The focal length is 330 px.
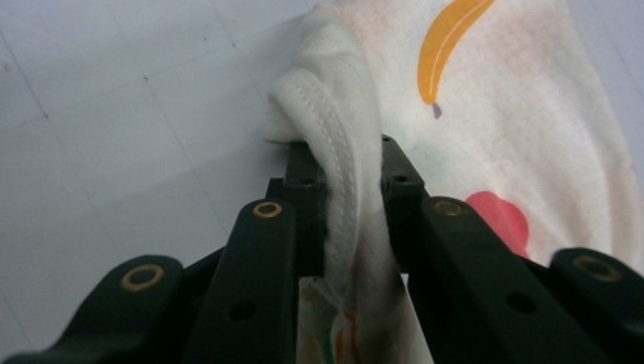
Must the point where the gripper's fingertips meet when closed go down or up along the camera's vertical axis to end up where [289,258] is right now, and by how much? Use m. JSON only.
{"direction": "down", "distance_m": 0.019}

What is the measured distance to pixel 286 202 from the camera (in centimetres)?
7.9

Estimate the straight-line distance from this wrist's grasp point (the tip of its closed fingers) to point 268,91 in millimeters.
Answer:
34

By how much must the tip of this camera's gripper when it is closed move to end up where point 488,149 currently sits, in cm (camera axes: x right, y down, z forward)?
(5.5, -0.7, 1.1)

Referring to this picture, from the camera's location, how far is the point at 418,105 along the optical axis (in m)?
0.106

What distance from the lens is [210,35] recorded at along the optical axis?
10.7cm

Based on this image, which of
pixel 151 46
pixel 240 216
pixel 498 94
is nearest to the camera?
pixel 240 216

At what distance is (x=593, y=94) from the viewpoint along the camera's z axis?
0.133m

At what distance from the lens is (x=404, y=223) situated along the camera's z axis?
0.083 meters

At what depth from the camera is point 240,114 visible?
0.348 feet

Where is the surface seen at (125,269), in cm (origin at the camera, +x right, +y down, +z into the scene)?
(-3.7, 1.6, 6.1)

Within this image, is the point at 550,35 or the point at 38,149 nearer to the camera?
the point at 38,149

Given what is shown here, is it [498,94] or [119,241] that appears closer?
[119,241]

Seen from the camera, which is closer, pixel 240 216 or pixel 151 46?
pixel 240 216

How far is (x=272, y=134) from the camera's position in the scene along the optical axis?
4.07 inches

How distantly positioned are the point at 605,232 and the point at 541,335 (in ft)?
0.296

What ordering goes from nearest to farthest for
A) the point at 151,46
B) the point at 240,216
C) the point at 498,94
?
the point at 240,216, the point at 151,46, the point at 498,94

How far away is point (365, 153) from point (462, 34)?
7.4cm

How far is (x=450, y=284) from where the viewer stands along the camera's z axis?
0.202 feet

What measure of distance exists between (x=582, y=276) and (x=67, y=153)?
0.420ft

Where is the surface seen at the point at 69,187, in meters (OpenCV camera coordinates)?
(-0.072, 0.001, 0.093)

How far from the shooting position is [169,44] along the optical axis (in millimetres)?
104

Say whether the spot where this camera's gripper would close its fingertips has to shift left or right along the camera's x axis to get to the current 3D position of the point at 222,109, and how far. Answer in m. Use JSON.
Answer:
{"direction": "left", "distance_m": 0.037}

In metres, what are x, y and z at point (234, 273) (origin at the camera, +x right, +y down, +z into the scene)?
(-0.016, 0.016, 0.059)

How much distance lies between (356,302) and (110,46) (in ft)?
0.342

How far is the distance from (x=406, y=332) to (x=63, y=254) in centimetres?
9.6

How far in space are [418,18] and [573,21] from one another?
7.5cm
